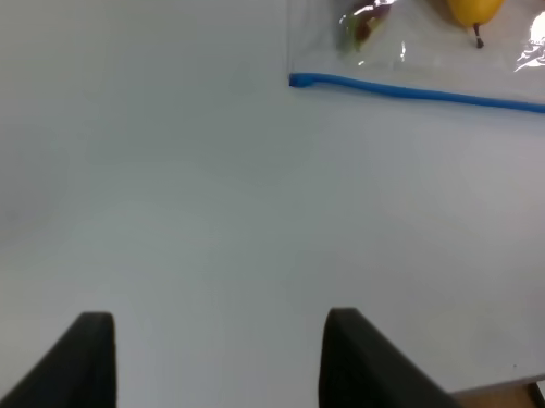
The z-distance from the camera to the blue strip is 44.5 cm.
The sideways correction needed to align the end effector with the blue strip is 6.2 cm to the right.
